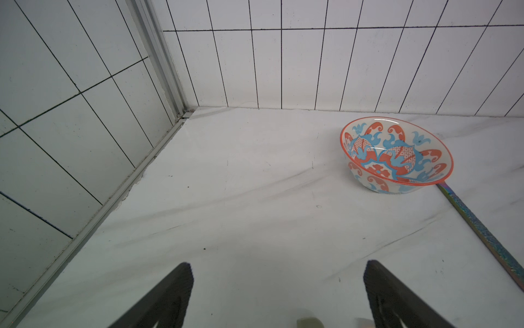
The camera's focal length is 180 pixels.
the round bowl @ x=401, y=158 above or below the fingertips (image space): above
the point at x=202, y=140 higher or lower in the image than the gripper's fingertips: higher
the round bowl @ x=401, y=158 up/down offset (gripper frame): down 2.1 cm
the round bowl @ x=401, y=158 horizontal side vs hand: right
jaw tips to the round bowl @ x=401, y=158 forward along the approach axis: 17.0 cm
